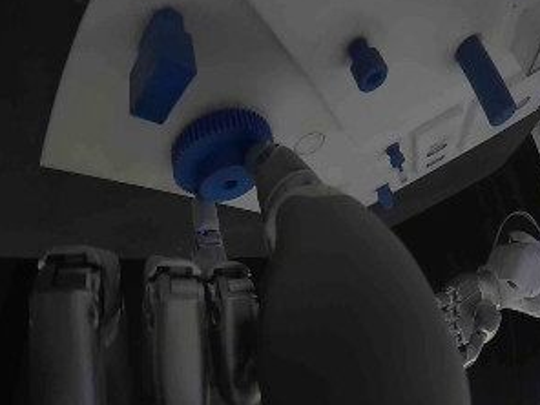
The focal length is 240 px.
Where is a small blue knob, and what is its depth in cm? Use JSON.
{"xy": [367, 66], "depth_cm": 7.7}
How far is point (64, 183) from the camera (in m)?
0.120
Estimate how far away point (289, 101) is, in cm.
12.4
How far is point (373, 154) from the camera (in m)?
0.213
